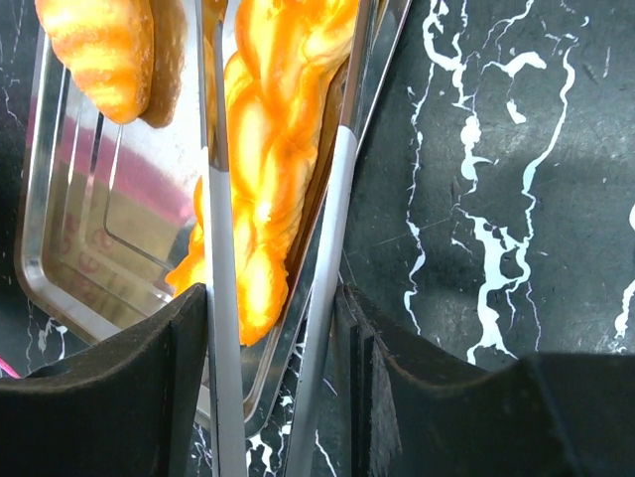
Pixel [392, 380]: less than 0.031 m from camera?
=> no
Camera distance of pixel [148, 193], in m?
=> around 0.286 m
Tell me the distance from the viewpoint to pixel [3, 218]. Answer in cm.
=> around 36.1 cm
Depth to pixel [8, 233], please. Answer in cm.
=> around 36.0 cm
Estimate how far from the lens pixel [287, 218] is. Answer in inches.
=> around 8.7 in
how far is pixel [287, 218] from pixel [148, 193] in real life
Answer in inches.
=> around 4.7 in
